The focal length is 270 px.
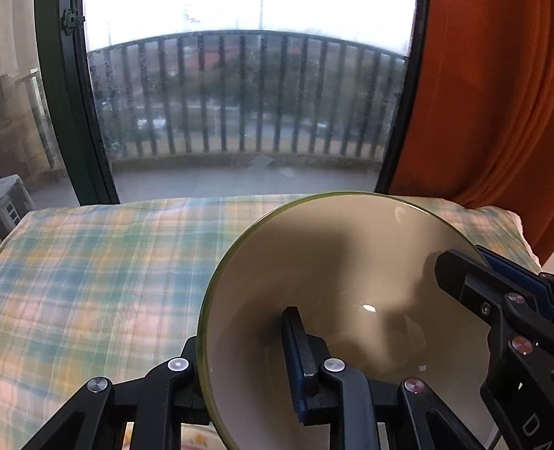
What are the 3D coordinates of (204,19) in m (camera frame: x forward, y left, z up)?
(0.383, 0.123, 0.390)

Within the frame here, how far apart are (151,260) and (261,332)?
28.8 cm

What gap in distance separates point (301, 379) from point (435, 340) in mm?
81

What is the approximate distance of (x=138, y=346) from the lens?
24.4 centimetres

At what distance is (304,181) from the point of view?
664 mm

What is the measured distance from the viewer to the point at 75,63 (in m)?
0.363

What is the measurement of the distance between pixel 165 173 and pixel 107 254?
12.96 inches

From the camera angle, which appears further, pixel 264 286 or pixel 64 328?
pixel 64 328

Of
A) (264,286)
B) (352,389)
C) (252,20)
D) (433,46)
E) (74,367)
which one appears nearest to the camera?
(352,389)

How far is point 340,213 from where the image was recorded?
11.5cm

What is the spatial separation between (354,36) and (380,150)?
283mm

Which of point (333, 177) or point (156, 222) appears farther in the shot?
point (333, 177)

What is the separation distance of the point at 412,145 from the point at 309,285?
1.508 ft

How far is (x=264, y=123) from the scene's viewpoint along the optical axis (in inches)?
21.79

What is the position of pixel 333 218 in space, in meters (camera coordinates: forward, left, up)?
(0.115, -0.025, 0.003)

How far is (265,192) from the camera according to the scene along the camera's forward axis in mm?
677

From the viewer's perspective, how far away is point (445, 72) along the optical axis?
0.345m

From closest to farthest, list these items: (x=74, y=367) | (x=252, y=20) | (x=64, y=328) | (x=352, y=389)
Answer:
(x=352, y=389), (x=74, y=367), (x=64, y=328), (x=252, y=20)

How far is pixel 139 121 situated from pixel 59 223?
28.2 cm

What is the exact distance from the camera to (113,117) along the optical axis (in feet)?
1.605

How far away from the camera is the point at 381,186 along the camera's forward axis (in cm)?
66.8

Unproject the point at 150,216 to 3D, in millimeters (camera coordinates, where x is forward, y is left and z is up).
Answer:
(400, 203, 17)

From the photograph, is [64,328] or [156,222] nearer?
[64,328]
